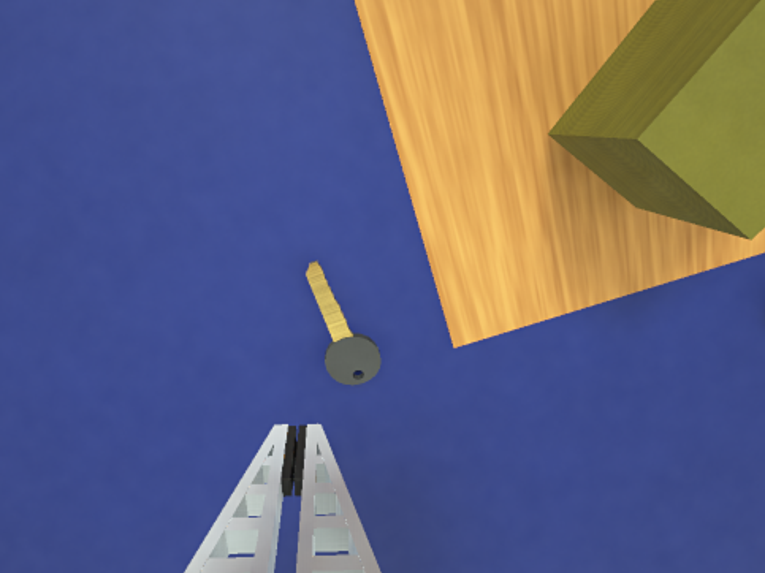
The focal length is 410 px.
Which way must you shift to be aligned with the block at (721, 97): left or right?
Going by the photo, right.
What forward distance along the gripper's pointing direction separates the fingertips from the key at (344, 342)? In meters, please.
Approx. 0.037 m.
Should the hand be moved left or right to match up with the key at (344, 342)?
right
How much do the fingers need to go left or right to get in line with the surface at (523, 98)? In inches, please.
Should be 2.5 in right.
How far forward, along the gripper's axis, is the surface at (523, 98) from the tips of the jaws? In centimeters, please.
3.9 cm forward.
